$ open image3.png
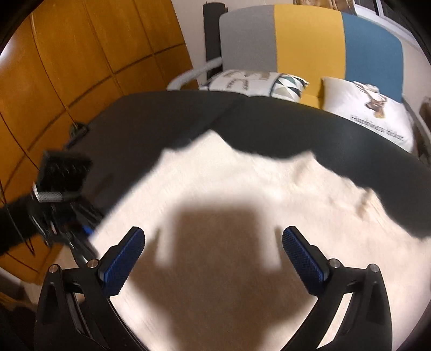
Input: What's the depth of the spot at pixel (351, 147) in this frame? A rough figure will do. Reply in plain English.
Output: Somewhere near 0.21 meters.
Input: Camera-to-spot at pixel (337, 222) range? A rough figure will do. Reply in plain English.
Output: Looks like 0.14 meters.
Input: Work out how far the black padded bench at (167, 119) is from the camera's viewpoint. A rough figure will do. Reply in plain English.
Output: It's 0.40 meters away.
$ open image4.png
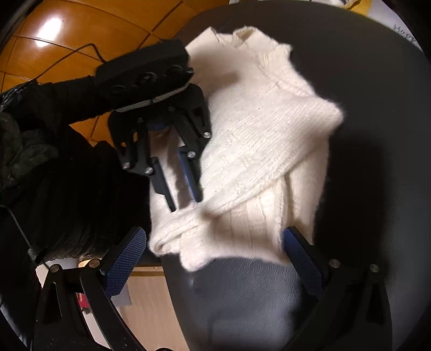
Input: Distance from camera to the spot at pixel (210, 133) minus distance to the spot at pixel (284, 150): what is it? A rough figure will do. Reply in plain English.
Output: 0.05 meters farther.
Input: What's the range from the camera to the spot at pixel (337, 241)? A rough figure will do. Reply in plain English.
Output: Depth: 0.10 meters.
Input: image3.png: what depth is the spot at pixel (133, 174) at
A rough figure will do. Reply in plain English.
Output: 0.29 meters from the camera.
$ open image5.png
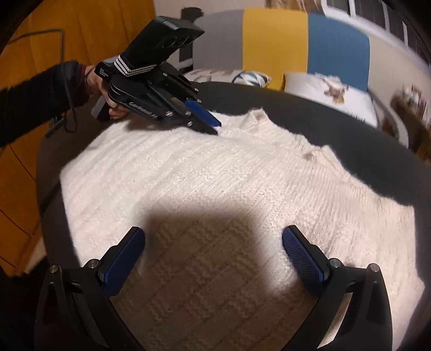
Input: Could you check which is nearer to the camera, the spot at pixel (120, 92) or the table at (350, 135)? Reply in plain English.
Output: The spot at pixel (120, 92), it seems.
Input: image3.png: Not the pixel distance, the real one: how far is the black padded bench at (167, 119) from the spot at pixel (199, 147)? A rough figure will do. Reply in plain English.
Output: approx 0.23 meters
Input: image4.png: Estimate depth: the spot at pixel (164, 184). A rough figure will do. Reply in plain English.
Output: 0.17 meters or so.
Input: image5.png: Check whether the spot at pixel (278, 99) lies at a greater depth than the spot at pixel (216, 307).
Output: Yes
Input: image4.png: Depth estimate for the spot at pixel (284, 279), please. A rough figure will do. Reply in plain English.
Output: It's about 0.12 meters away.
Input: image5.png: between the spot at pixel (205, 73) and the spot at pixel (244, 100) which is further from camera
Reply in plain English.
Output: That would be the spot at pixel (205, 73).
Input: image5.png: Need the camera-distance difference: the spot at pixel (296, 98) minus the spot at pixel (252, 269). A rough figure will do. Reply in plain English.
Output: It's 0.20 meters farther away.
